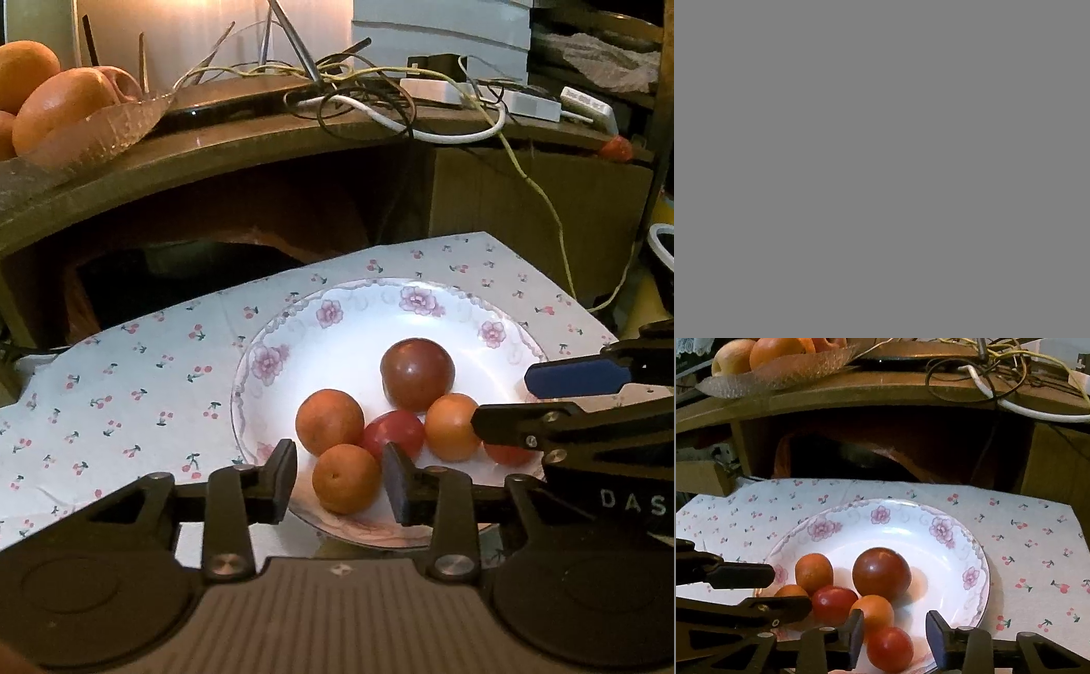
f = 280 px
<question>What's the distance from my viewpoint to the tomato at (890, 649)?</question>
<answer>Roughly 14.4 centimeters.</answer>
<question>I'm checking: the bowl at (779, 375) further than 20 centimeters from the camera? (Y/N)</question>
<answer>Y.</answer>
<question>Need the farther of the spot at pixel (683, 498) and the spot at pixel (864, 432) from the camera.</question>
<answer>The spot at pixel (683, 498).</answer>
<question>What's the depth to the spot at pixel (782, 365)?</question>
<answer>Roughly 27.2 centimeters.</answer>
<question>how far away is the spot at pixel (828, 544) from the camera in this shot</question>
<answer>Roughly 26.0 centimeters.</answer>
